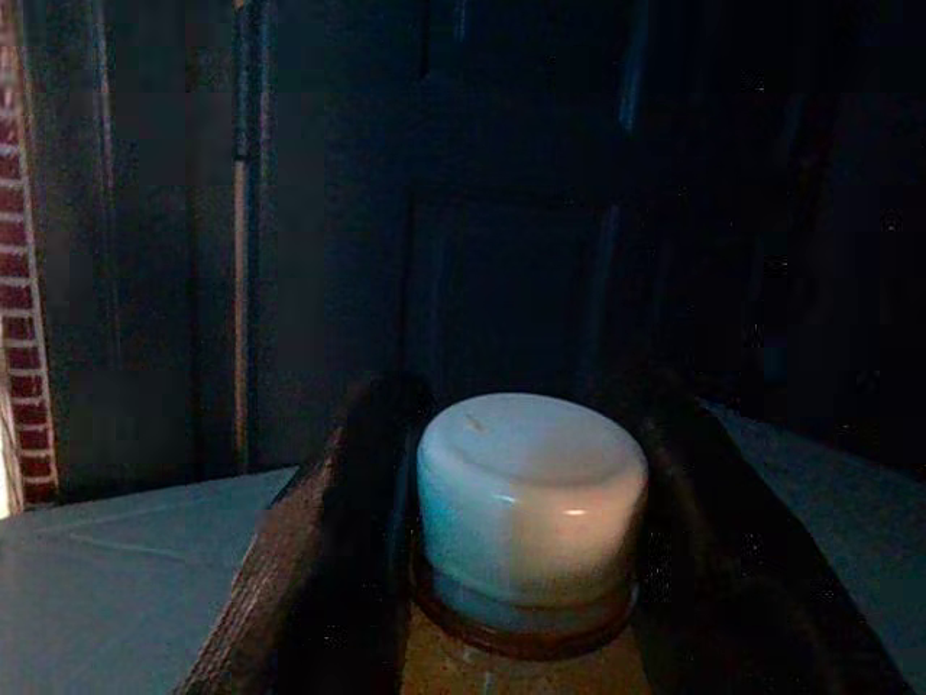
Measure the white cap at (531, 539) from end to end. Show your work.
Physical span: about 3.4 cm
Endpoints: (531, 394), (531, 659)
Apparent span = 659 - 394 = 265 px
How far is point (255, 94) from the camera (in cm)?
36.1
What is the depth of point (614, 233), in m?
0.575
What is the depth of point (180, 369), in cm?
37.8
